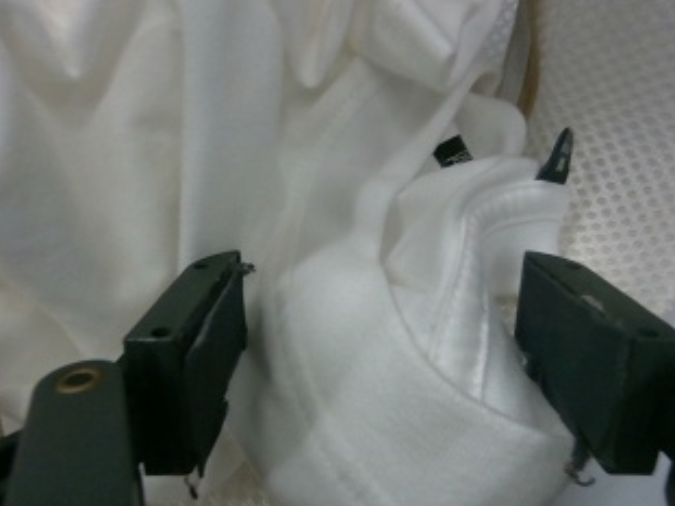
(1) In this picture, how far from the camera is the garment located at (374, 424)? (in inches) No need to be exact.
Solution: ~3 in
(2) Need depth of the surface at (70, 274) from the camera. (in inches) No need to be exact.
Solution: ~4 in
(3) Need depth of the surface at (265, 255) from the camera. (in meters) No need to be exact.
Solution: ~0.10 m
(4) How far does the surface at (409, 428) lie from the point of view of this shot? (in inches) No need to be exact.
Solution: ~3 in
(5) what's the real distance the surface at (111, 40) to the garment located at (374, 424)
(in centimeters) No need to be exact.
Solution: ~9 cm
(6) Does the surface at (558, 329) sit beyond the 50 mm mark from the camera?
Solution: Yes
